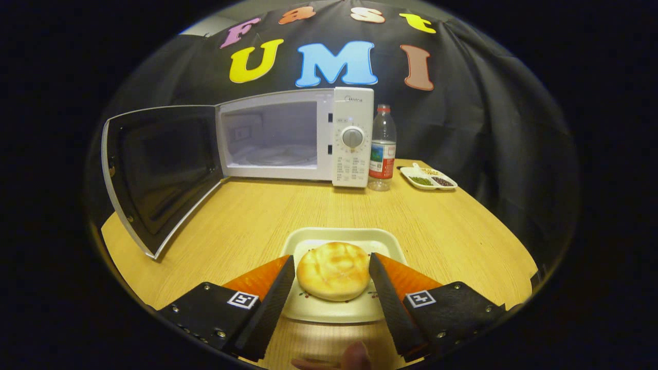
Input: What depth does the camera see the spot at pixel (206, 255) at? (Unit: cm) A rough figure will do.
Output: ~19 cm
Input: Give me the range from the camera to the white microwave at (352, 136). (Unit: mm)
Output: ~302 mm
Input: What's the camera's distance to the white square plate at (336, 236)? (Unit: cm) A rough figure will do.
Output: ~24 cm
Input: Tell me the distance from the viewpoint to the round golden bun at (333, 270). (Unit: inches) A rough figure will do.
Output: ~5 in
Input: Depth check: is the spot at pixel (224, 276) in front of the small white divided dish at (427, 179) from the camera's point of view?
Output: yep
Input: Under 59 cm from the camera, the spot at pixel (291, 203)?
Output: yep
